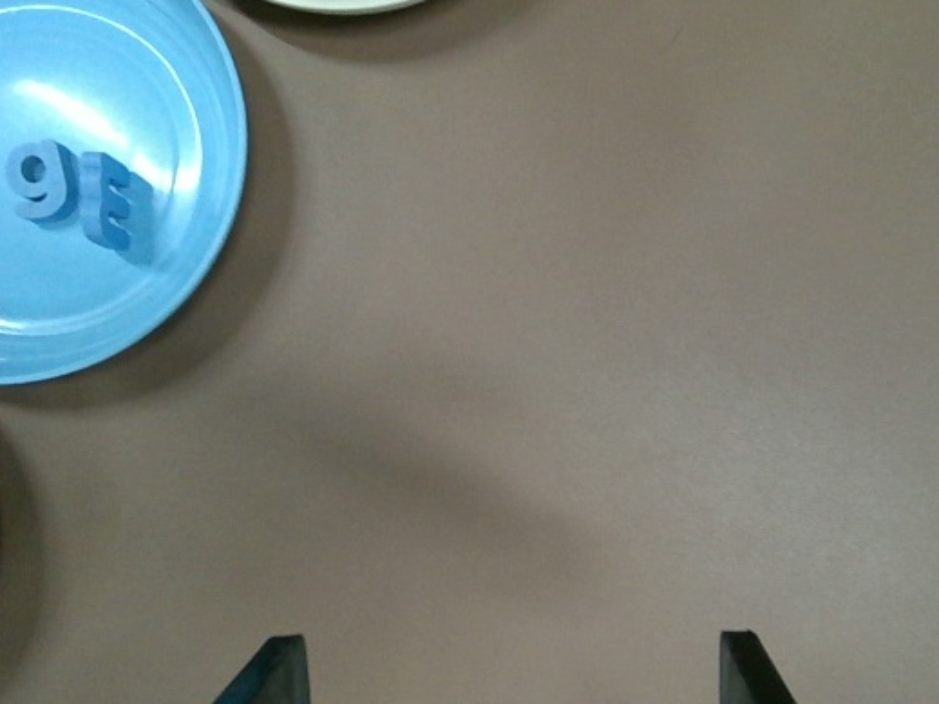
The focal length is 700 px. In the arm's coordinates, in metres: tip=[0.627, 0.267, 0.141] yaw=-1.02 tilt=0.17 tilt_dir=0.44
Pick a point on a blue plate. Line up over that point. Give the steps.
Blue plate: pixel (105, 58)
Spot straight below the gripper: (527, 542)
Error right in the picture ~ -0.184 m
Error up in the picture ~ 0.214 m
Picture right, in the arm's axes = (cos(yaw), sin(yaw)) = (cos(-1.02), sin(-1.02)) = (0.523, -0.852)
Picture up, in the arm's axes = (-sin(yaw), cos(yaw)) = (0.852, 0.523)
Move = error right * picture right + error up * picture up = -0.184 * (0.523, -0.852) + 0.214 * (0.852, 0.523) = (0.086, 0.269) m
Target = tip + move = (0.627, 0.267) + (0.086, 0.269) = (0.713, 0.536) m
Distance to move = sqrt(0.086**2 + 0.269**2) = 0.282 m
Lined up before the move (within 0.02 m)? 0.282 >= 0.02, so no
